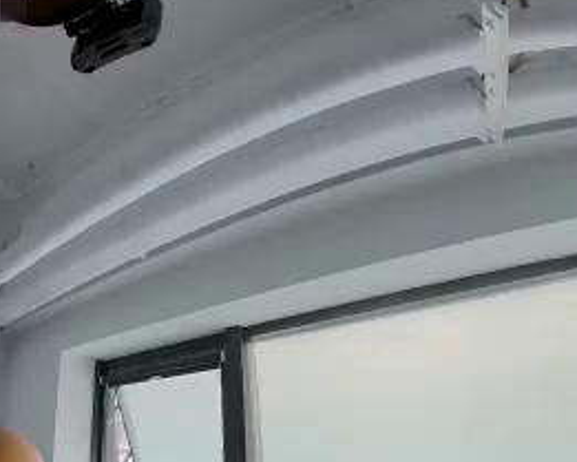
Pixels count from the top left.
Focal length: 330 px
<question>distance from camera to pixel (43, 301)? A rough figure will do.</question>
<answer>1.24 m</answer>
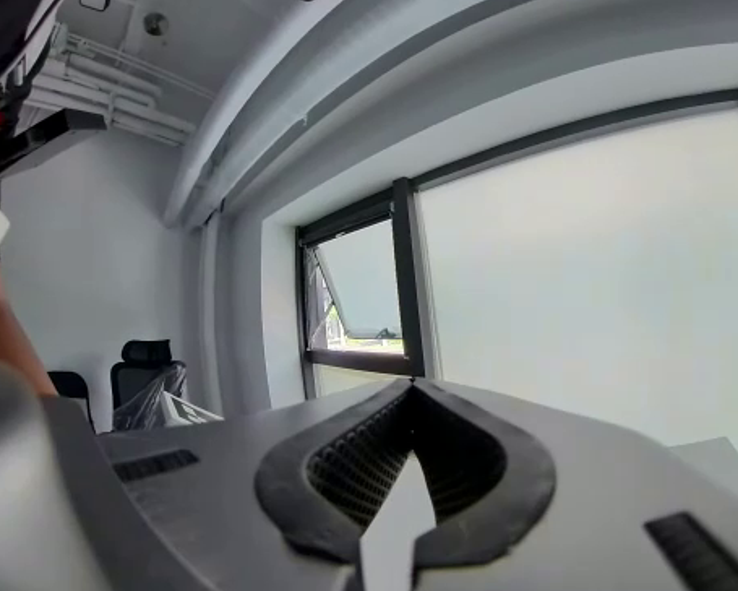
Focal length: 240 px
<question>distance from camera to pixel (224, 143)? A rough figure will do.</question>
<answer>1.63 m</answer>
